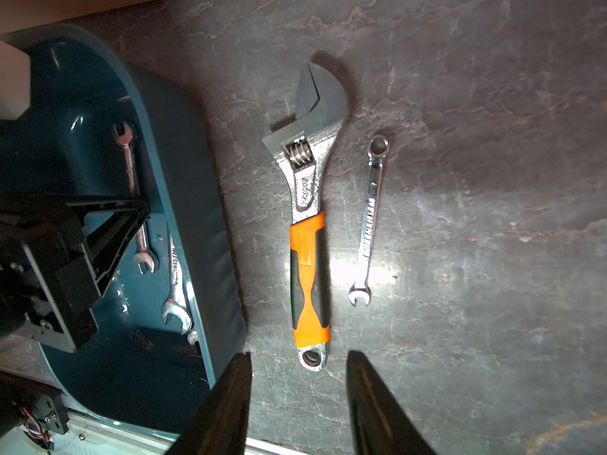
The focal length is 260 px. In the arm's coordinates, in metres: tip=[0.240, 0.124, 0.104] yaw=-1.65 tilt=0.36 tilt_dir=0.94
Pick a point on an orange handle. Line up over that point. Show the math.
Orange handle: at (308, 264)
Spot straight below the gripper: (339, 262)
Gap right in the picture ≈ -0.019 m
Gap up in the picture ≈ 0.002 m
Picture right, in the arm's axes = (cos(yaw), sin(yaw)) = (cos(-1.65), sin(-1.65)) = (-0.079, -0.997)
Picture up, in the arm's axes = (-sin(yaw), cos(yaw)) = (0.997, -0.079)
Move = gap right × picture right + gap up × picture up = -0.019 × (-0.079, -0.997) + 0.002 × (0.997, -0.079) = (0.003, 0.019) m
Goal = tip + move = (0.240, 0.124) + (0.003, 0.019) = (0.243, 0.143) m
Distance to move = √(0.003² + 0.019²) = 0.019 m
Already lined up (within 0.02 m)? 0.019 < 0.02, so yes
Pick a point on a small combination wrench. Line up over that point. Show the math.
Small combination wrench: at (174, 307)
Spot straight below the gripper: (339, 262)
Gap right in the picture ≈ -0.149 m
Gap up in the picture ≈ -0.060 m
Picture right, in the arm's axes = (cos(yaw), sin(yaw)) = (cos(-1.65), sin(-1.65)) = (-0.079, -0.997)
Picture up, in the arm's axes = (-sin(yaw), cos(yaw)) = (0.997, -0.079)
Move = gap right × picture right + gap up × picture up = -0.149 × (-0.079, -0.997) + (-0.060) × (0.997, -0.079) = (-0.048, 0.153) m
Goal = tip + move = (0.240, 0.124) + (-0.048, 0.153) = (0.192, 0.277) m
Distance to move = √((-0.048)² + 0.153²) = 0.160 m
Already lined up (within 0.02 m)? 0.160 ≥ 0.02, so no
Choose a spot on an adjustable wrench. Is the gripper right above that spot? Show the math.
Adjustable wrench: at (301, 144)
Spot straight below the gripper: (339, 262)
Gap right in the picture ≈ -0.025 m
Gap up in the picture ≈ 0.076 m
Picture right, in the arm's axes = (cos(yaw), sin(yaw)) = (cos(-1.65), sin(-1.65)) = (-0.079, -0.997)
Picture up, in the arm's axes = (-sin(yaw), cos(yaw)) = (0.997, -0.079)
Move = gap right × picture right + gap up × picture up = -0.025 × (-0.079, -0.997) + 0.076 × (0.997, -0.079) = (0.078, 0.019) m
Goal = tip + move = (0.240, 0.124) + (0.078, 0.019) = (0.318, 0.143) m
Distance to move = √(0.078² + 0.019²) = 0.080 m
Lined up (within 0.02 m)? 0.080 ≥ 0.02, so no
